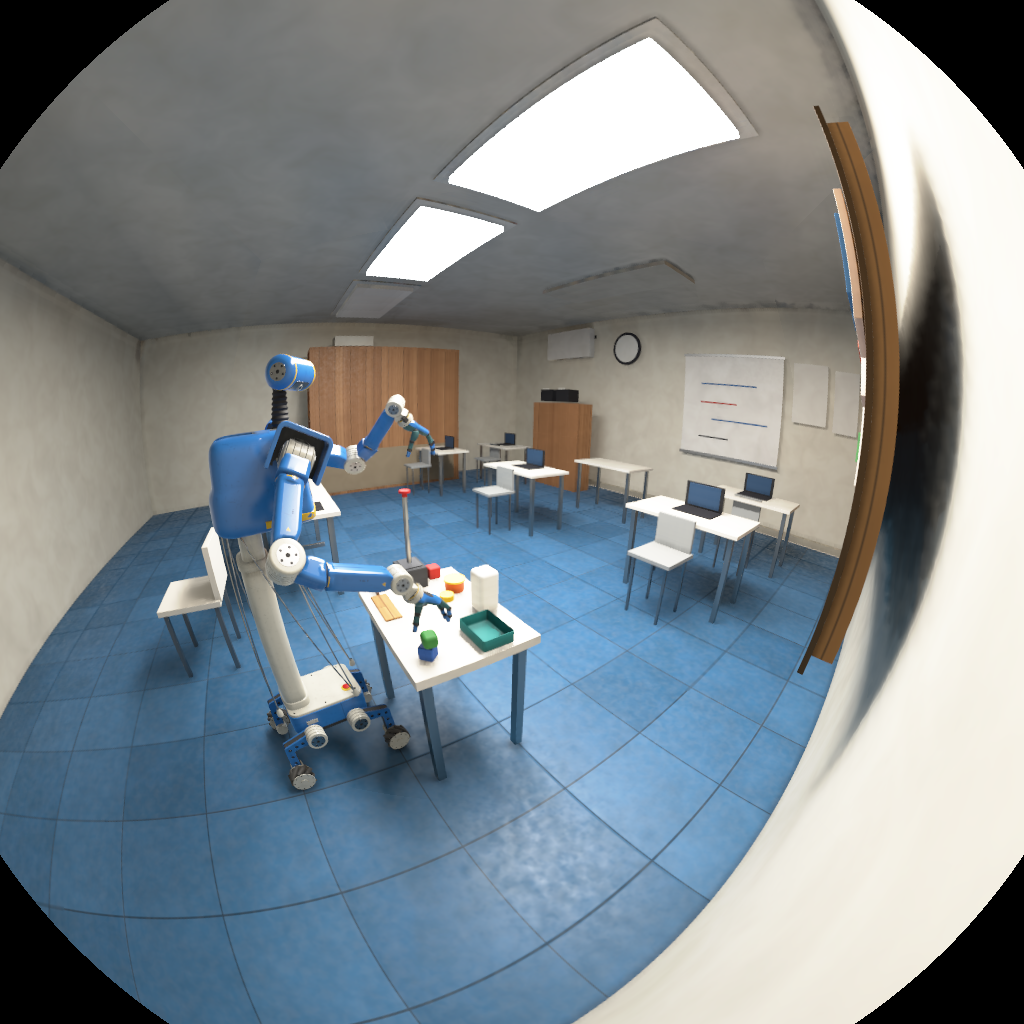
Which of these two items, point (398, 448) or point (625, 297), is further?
point (398, 448)

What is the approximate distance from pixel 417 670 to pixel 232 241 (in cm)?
383.0

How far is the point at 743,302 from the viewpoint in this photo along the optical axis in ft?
12.54

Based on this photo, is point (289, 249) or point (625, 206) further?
point (289, 249)

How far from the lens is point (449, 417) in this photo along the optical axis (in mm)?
6960

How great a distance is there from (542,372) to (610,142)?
21.601 feet

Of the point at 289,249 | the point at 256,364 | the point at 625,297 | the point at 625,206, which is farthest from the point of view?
the point at 256,364

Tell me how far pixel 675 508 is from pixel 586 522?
80.42 inches

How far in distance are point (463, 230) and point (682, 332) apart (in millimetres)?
3923

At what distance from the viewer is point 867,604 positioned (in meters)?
1.36

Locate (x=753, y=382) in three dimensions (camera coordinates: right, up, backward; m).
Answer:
(3.342, 1.792, -4.173)

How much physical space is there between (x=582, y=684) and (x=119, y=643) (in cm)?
343.2

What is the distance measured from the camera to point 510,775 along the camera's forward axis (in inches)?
52.25

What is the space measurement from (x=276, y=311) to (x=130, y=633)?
5056 millimetres

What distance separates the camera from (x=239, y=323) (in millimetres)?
4613

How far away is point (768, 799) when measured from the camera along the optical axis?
1.00m

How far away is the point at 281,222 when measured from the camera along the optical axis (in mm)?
2018

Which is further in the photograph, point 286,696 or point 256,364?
point 256,364

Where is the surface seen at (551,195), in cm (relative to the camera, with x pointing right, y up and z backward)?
(28.8, 230.6, -200.7)

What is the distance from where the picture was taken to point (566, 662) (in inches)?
83.31

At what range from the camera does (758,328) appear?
395.5cm

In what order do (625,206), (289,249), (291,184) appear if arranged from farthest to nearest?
(289,249)
(625,206)
(291,184)

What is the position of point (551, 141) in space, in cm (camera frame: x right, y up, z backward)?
(22.6, 211.7, -135.9)
